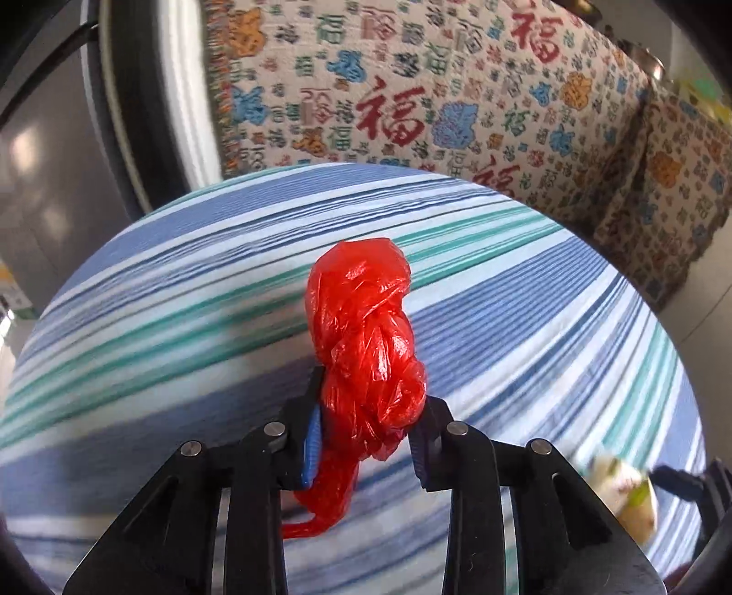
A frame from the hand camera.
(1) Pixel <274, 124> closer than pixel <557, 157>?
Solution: yep
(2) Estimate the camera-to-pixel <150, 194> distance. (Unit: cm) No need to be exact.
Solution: 37
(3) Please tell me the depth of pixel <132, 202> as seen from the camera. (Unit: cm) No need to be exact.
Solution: 38
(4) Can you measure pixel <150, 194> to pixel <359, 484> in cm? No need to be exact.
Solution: 53
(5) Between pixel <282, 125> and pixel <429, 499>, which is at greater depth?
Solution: pixel <282, 125>
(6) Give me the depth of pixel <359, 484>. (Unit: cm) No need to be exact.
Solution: 10
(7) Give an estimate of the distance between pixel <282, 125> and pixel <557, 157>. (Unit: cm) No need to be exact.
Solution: 57
